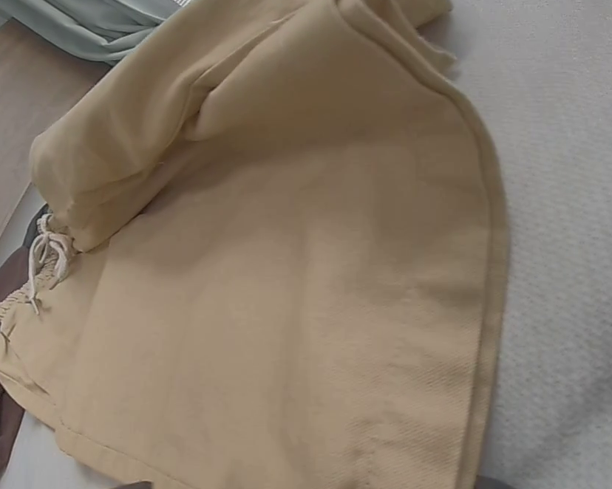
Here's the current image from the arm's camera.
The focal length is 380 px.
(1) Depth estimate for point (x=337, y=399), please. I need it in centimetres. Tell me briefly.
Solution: Seen from the camera, point (x=337, y=399) lies at a depth of 8.9 cm.
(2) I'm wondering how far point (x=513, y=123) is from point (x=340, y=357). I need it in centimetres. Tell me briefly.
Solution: Point (x=340, y=357) and point (x=513, y=123) are 7.9 cm apart.
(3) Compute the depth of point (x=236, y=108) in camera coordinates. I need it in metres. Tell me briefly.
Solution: The depth of point (x=236, y=108) is 0.131 m.
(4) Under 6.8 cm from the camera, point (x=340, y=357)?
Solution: no
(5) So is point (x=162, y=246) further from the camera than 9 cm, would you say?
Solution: yes
